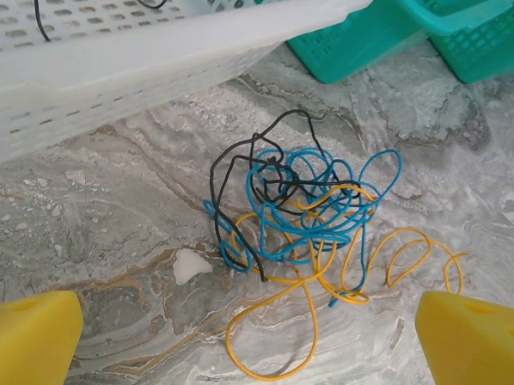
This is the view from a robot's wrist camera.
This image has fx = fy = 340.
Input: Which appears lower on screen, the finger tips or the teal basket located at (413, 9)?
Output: The finger tips.
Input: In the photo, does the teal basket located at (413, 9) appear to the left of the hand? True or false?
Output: False.
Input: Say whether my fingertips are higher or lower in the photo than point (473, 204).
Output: Lower.
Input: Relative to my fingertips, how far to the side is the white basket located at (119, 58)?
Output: Left 1.4 in.
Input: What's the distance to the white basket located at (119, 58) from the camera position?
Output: About 3.5 in.
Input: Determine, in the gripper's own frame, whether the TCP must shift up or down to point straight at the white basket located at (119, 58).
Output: Up.
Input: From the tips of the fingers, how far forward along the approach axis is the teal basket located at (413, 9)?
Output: About 6.1 in.
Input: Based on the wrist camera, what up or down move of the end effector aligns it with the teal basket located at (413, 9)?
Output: Up 3.1 in.
